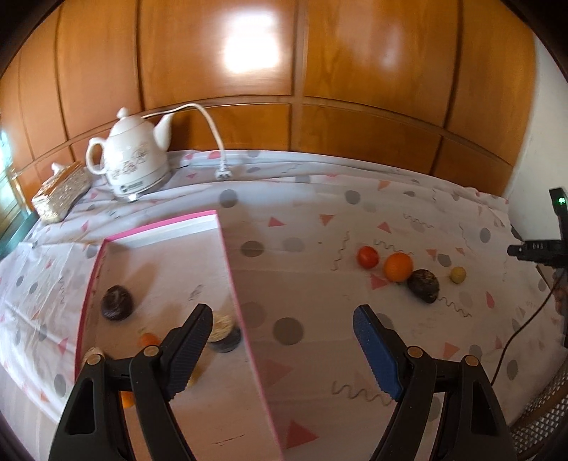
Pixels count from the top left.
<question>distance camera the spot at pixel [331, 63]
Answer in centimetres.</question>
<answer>Approx. 32.4 cm</answer>
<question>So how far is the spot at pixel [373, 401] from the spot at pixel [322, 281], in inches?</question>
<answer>Approx. 5.9 in</answer>
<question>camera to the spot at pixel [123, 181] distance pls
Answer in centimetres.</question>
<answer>Approx. 34.6 cm</answer>
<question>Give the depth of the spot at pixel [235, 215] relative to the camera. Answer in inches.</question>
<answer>Approx. 13.2 in</answer>
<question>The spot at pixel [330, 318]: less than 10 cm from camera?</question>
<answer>No</answer>
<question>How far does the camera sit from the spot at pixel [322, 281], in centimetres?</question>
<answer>Approx. 25.5 cm</answer>
